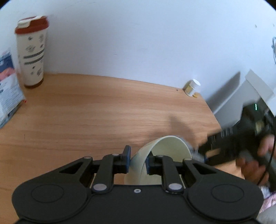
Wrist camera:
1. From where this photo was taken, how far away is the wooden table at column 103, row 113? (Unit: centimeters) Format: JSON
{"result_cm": 28.8}
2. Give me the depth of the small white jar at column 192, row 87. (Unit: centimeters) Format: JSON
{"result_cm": 47.7}
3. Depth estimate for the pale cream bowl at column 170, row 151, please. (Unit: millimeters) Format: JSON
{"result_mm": 166}
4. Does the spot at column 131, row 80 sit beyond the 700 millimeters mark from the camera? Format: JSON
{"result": false}
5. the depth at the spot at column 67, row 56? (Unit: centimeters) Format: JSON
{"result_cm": 28.2}
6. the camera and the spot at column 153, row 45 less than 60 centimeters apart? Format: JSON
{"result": true}
